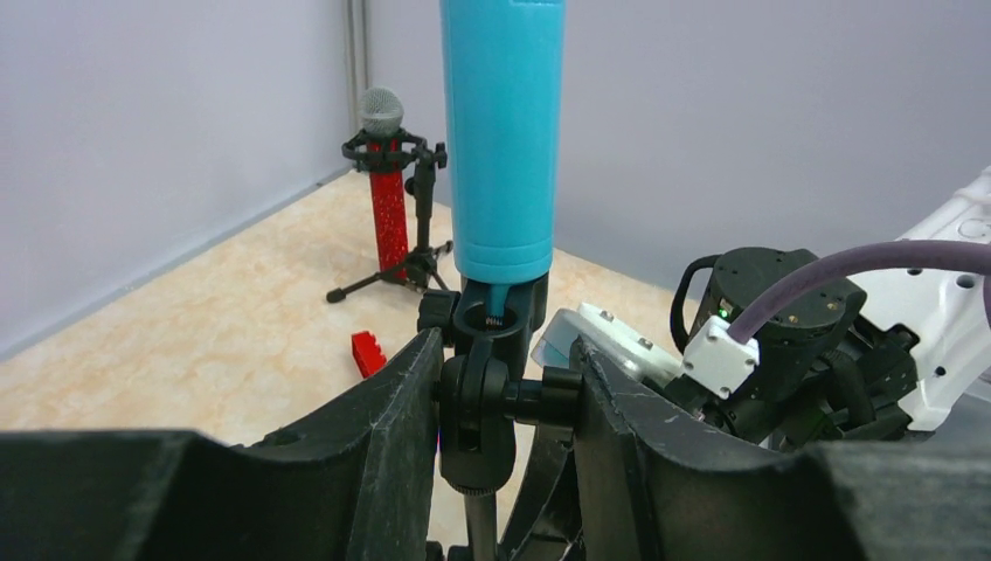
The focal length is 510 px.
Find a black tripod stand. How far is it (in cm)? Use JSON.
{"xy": [387, 160], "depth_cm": 55.1}
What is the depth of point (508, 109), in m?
0.132
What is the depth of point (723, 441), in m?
0.074
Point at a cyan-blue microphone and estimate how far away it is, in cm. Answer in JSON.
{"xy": [504, 34], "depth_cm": 12.3}
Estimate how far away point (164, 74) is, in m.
0.571
